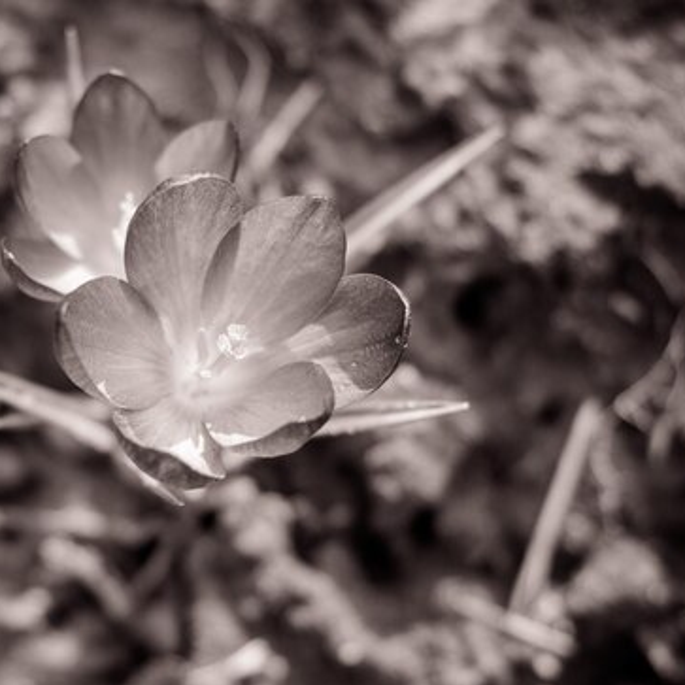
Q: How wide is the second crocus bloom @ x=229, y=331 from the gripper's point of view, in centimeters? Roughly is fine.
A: ~4 centimeters.
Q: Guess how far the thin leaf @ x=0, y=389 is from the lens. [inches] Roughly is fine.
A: ~7 inches.
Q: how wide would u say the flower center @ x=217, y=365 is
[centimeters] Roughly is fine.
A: ~1 centimeter.
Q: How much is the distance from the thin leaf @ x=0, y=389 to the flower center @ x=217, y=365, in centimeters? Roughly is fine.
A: ~3 centimeters.
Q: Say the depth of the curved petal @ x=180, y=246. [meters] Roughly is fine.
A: ~0.16 meters.
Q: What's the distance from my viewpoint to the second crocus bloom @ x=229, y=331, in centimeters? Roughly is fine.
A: ~17 centimeters.
